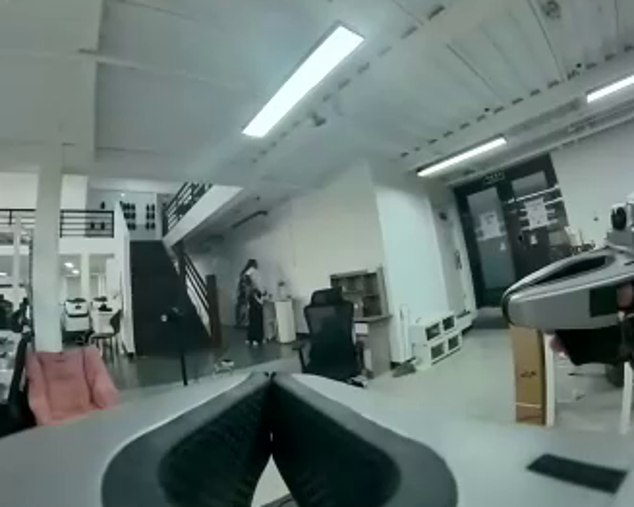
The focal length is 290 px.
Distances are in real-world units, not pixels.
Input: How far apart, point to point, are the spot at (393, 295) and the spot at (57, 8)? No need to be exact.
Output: 4.2 m
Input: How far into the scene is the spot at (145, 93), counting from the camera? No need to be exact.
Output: 1.9 m
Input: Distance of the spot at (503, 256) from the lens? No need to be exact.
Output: 5.0 m
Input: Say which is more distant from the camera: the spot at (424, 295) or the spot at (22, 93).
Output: the spot at (424, 295)
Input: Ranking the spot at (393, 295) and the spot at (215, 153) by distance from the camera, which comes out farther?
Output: the spot at (393, 295)
